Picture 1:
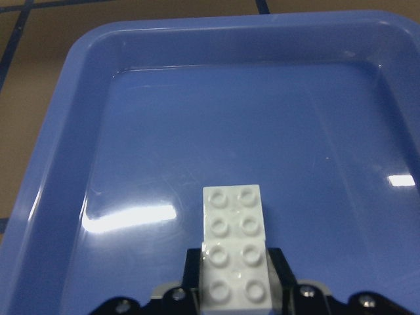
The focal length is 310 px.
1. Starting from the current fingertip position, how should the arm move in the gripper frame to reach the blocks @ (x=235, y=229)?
0.1 centimetres right, 2.0 centimetres up and 0.2 centimetres forward to get there.
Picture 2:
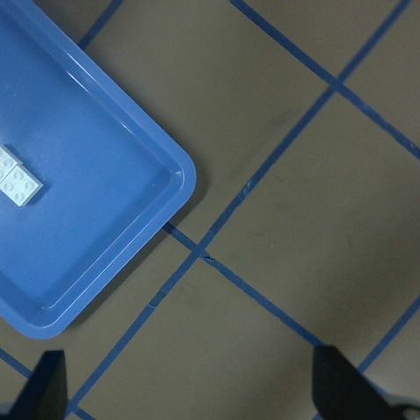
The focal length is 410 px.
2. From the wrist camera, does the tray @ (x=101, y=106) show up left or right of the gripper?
From what I can see, left.
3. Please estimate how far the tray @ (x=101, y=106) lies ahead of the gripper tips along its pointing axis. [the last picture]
Around 30.9 centimetres to go.
